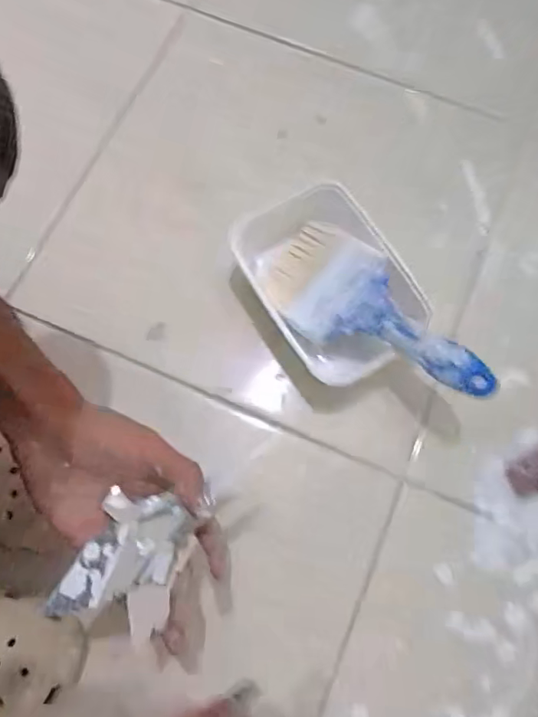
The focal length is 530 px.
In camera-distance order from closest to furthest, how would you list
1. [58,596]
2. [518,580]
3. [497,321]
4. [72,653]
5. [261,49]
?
[58,596]
[72,653]
[518,580]
[497,321]
[261,49]

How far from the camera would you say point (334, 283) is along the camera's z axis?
18.30 inches

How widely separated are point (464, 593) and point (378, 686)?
0.330 feet

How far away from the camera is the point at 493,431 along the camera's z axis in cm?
46.7

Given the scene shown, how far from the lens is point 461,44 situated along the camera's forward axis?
63.9 centimetres

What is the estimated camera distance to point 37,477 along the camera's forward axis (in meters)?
0.33

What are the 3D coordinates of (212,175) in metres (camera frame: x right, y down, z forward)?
(-0.059, -0.191, 0.551)

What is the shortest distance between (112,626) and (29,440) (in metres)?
0.19

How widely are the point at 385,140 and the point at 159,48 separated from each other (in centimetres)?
28.2

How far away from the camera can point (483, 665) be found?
1.365ft

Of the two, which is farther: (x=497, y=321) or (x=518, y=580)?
(x=497, y=321)

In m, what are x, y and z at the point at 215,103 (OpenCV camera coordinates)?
(-0.058, -0.279, 0.575)

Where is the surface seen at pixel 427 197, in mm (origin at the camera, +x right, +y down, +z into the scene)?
(164, -167, 545)

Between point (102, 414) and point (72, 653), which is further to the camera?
point (72, 653)

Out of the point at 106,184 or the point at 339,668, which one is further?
the point at 106,184

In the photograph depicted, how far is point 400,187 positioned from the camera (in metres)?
0.55

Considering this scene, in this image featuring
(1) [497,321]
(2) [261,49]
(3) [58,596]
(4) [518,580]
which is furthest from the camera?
(2) [261,49]

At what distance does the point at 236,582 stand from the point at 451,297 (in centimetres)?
32.8

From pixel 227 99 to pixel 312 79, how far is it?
0.320ft

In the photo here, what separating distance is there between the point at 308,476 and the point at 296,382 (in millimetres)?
83

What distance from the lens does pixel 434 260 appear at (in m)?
0.52

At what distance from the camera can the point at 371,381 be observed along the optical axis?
0.48 metres

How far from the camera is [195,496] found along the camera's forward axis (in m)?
0.32
